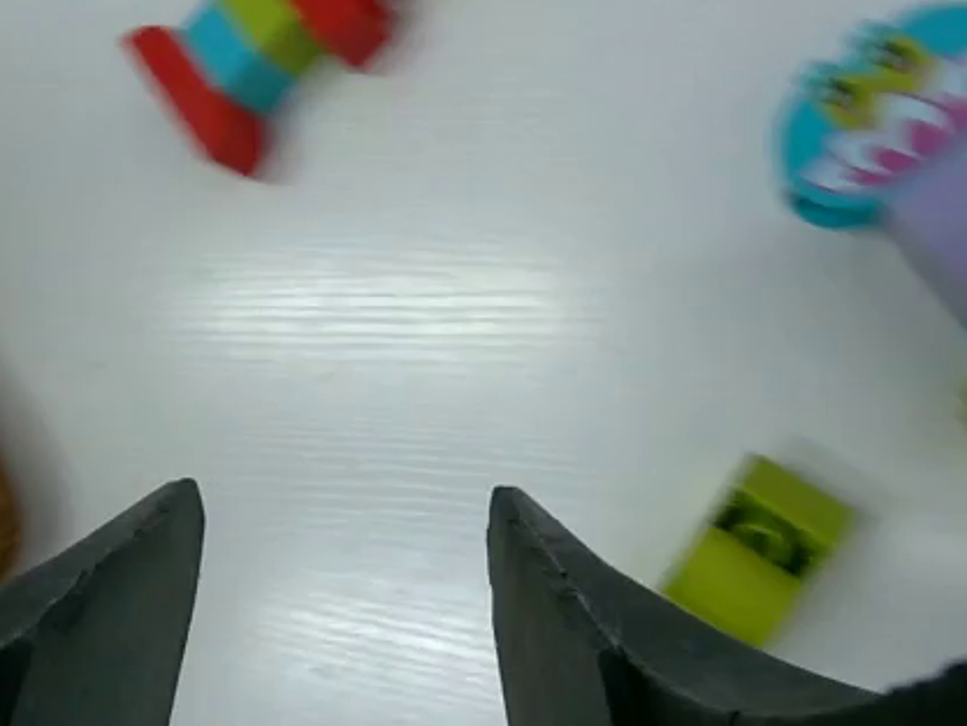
Which border of the image, right or left, is farther from the teal-blue lego seen at (x=228, y=61)?

Right

If the gripper is at the image centre, which way, left or right, must it move in the image to get away from the red lego seen at (x=228, y=131)?

Right

